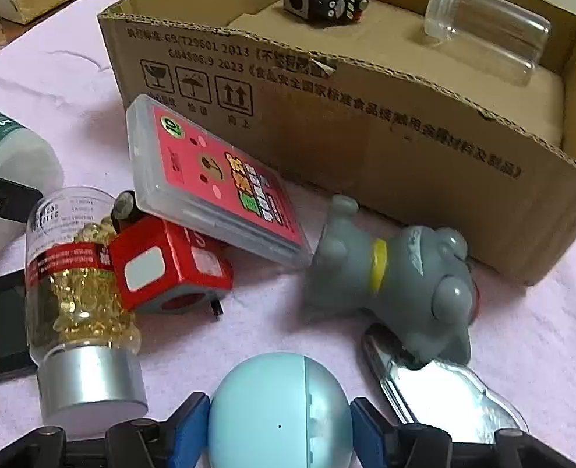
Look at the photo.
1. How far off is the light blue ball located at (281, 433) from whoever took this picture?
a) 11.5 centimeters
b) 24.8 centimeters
a
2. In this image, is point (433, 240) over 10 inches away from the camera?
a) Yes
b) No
b
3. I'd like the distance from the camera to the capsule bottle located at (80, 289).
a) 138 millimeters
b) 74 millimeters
a
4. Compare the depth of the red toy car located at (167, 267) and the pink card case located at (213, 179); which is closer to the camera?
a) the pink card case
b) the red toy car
b
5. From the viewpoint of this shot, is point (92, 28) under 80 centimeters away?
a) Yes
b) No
a
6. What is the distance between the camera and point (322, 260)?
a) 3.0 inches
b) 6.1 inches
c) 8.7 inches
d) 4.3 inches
b
